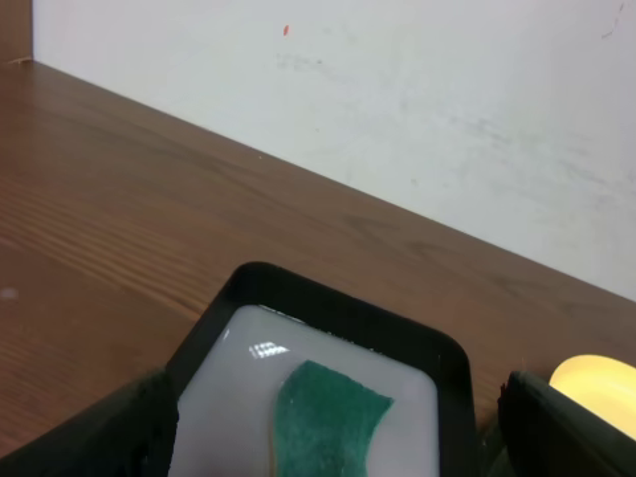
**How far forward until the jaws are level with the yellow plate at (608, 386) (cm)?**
Roughly 20.3 centimeters.

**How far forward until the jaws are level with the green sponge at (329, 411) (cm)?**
Roughly 11.2 centimeters.

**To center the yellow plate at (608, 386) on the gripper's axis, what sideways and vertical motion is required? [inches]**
Right: 9.1 inches, down: 7.9 inches.

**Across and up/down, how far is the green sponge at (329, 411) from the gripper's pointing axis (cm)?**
Left: 0.6 centimeters, down: 13.0 centimeters.

